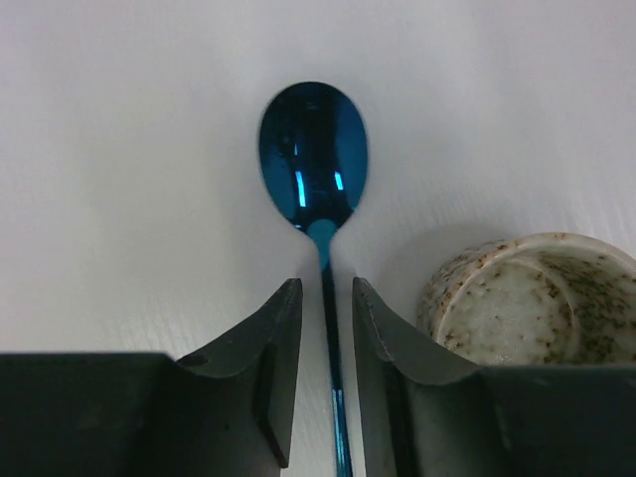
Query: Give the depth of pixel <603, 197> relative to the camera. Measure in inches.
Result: 5.5 inches
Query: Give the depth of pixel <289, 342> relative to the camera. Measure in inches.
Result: 4.3 inches
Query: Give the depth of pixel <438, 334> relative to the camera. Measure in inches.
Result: 4.5 inches
